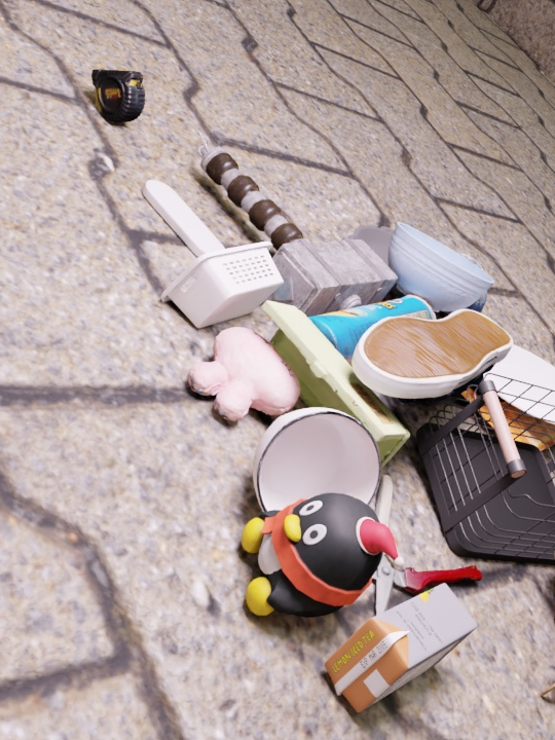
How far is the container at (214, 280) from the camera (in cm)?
101.3
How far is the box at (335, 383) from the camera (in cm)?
96.9
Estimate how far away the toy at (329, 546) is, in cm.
77.4
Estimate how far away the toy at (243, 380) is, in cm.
93.4
